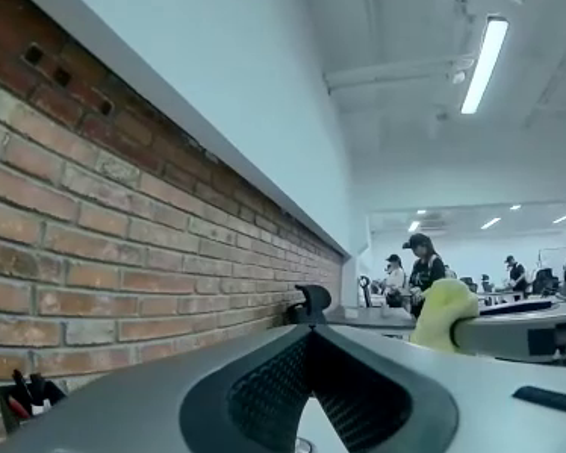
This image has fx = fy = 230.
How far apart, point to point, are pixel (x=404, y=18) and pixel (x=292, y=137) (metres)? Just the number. 1.85
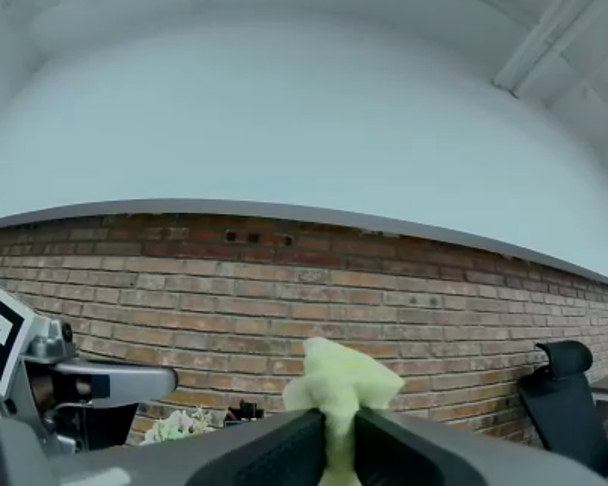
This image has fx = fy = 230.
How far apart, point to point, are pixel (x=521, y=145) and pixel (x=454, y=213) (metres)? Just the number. 0.90
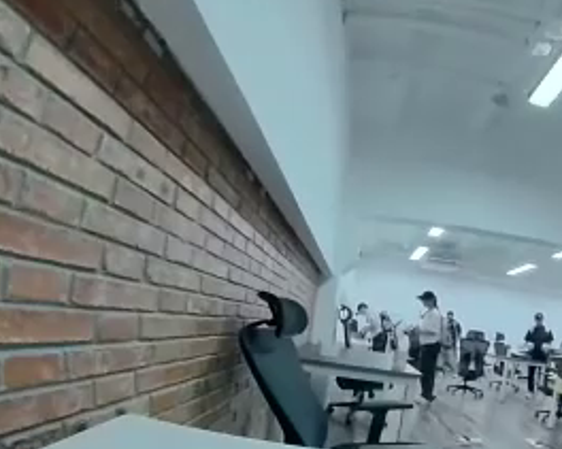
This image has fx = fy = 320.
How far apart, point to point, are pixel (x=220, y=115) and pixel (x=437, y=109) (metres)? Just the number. 2.91
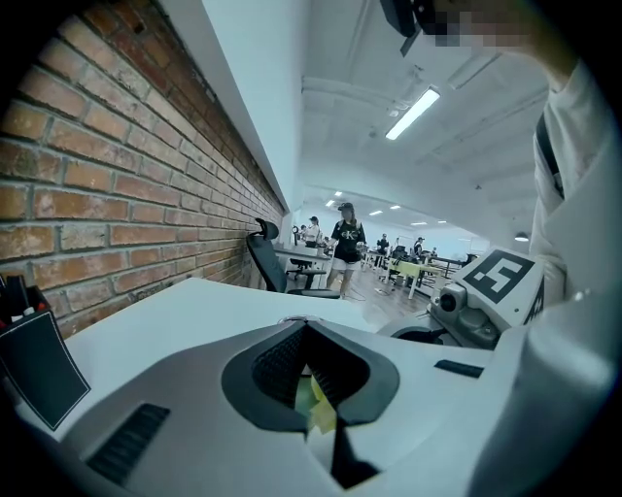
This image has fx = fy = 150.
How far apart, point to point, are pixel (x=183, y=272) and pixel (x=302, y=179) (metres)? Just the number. 3.13
